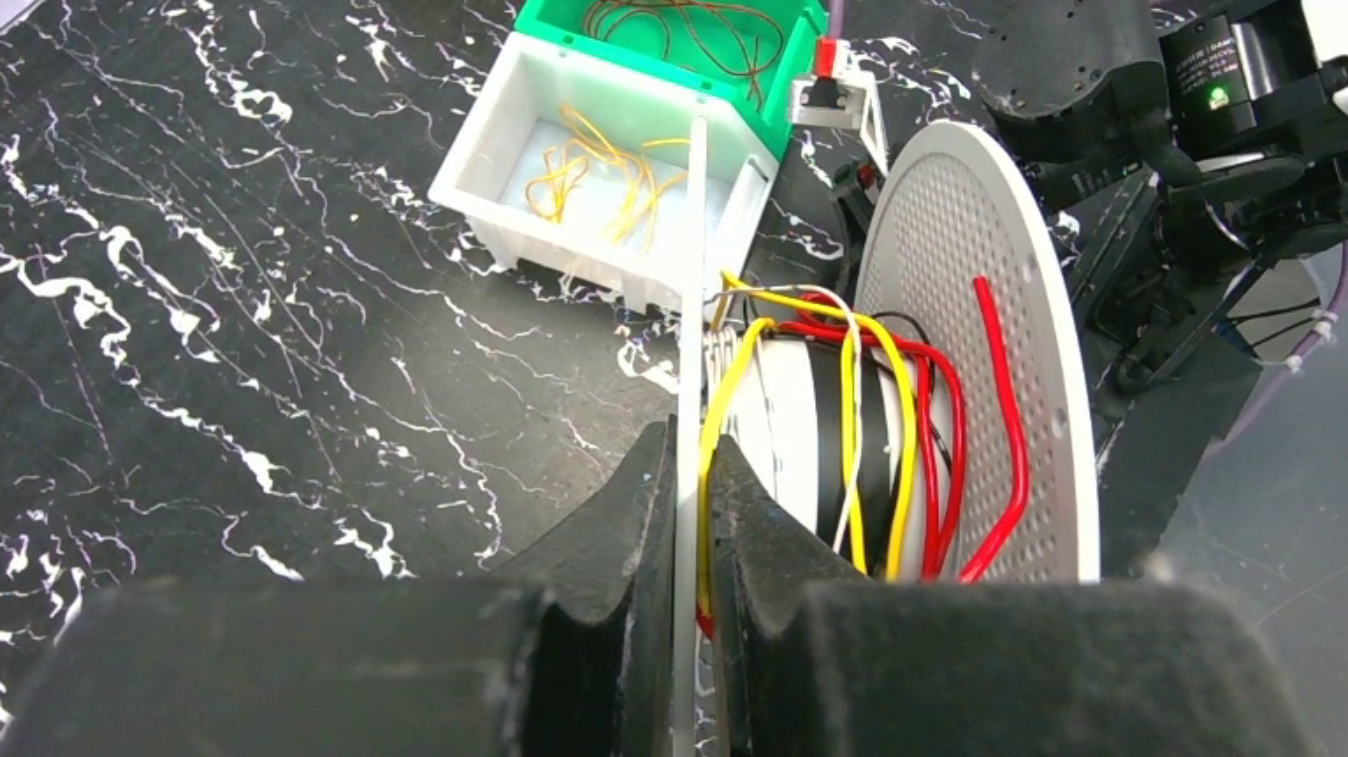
In image terms, the vertical direction the perforated flange @ (956, 222) must move to reach the white bin @ (549, 76) is up.
from the camera's view, the white bin @ (549, 76) is, relative to the perforated flange @ (956, 222), on the left.
the white bin @ (549, 76) is the destination; in depth from the camera, the perforated flange @ (956, 222) goes farther
